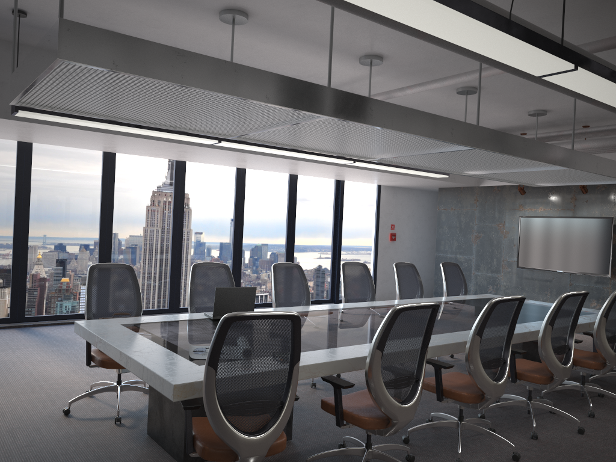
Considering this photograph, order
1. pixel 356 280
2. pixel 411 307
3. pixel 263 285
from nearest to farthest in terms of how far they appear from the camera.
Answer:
pixel 411 307 < pixel 356 280 < pixel 263 285

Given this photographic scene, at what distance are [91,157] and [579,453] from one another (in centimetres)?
713

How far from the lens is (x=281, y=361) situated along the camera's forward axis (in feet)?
8.88

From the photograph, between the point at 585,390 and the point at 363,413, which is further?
the point at 585,390

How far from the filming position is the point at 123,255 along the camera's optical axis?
8275 mm

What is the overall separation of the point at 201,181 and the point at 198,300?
13.8 feet

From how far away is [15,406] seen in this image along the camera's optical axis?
14.2 ft

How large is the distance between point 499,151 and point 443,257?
672 centimetres

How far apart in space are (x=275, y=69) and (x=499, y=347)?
3902 millimetres

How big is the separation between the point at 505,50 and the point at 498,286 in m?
8.27

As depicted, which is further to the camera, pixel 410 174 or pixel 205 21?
pixel 410 174

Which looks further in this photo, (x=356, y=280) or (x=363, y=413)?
(x=356, y=280)

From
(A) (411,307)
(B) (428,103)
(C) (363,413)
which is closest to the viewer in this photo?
(A) (411,307)

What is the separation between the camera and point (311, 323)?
15.0 feet

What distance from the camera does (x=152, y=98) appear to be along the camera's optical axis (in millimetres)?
3307

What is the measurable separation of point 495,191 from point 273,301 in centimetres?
628

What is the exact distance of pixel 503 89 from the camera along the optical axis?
647cm

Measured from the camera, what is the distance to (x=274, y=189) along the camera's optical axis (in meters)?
9.94

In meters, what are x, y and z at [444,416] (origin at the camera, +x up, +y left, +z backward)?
(-1.45, -1.06, -4.16)

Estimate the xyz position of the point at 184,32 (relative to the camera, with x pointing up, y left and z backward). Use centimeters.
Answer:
(188, 117, -505)

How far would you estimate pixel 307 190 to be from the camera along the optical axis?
10.4 meters

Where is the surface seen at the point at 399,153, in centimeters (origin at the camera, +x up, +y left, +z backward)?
(74, -87, -509)

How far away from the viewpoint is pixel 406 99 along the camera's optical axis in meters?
7.19
